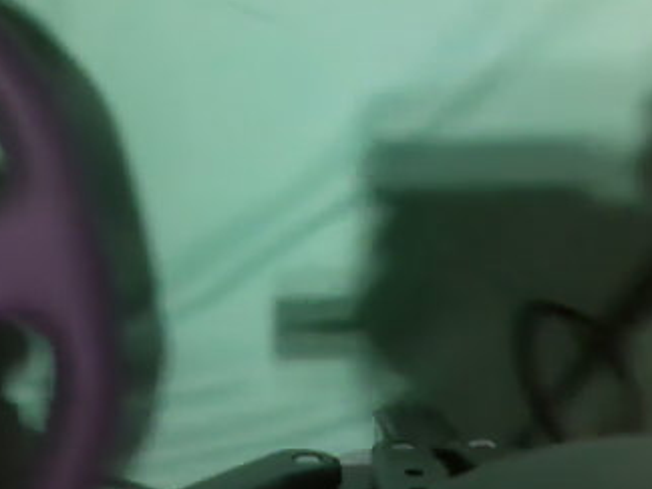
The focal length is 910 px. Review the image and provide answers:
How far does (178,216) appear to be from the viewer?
42.6cm

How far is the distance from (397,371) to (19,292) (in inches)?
7.29

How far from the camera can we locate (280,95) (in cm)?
40.7

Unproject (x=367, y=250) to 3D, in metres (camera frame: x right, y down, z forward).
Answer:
(0.019, 0.003, 0.422)

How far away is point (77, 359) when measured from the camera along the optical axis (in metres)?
0.340

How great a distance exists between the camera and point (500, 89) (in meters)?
0.398

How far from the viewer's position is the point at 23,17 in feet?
1.337

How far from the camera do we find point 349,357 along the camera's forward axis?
43.6 centimetres

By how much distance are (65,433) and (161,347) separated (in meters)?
0.109

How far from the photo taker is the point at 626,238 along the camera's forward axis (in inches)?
16.12

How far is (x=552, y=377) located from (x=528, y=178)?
3.69 inches

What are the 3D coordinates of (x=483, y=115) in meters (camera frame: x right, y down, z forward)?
(0.069, -0.056, 0.401)

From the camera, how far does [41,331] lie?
340mm

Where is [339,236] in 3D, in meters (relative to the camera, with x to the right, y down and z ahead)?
(0.006, -0.004, 0.421)

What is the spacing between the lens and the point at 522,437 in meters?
0.438

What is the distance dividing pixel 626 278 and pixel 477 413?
0.300 ft

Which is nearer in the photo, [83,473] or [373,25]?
[83,473]

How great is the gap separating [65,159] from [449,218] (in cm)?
17.4

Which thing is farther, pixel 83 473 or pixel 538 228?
pixel 538 228

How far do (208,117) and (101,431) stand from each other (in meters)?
0.150
